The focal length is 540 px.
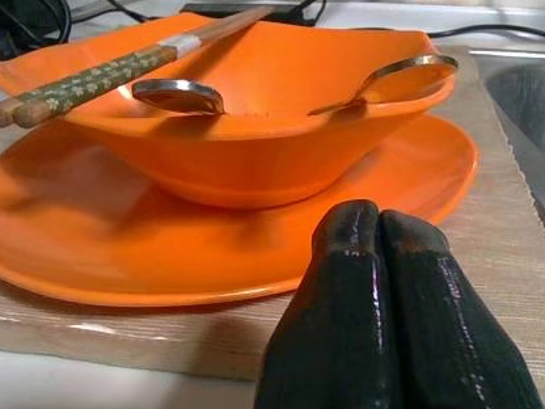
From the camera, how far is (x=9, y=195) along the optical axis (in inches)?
8.89

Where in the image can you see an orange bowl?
(249, 131)

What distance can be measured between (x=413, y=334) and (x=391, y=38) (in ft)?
0.83

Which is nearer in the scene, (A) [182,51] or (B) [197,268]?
(B) [197,268]

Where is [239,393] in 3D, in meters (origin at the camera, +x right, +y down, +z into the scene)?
(-0.009, 0.054, 0.155)

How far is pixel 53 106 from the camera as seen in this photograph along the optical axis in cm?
16.5

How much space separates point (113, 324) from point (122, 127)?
6.1 centimetres

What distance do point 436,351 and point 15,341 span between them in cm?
14.7

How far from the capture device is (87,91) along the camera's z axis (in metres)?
0.18

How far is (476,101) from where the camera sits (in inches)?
14.75

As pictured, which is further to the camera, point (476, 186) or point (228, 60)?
point (228, 60)

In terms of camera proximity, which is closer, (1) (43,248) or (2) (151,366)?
(2) (151,366)

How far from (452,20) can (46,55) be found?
49.1 cm

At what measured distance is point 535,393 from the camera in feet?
0.19

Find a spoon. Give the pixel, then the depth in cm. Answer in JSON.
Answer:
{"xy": [177, 96], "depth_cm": 16.7}

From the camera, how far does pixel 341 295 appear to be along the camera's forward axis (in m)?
0.07

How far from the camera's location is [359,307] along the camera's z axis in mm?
65

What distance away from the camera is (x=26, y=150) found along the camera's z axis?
0.26m

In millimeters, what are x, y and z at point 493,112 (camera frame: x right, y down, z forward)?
(156, -65, 357)
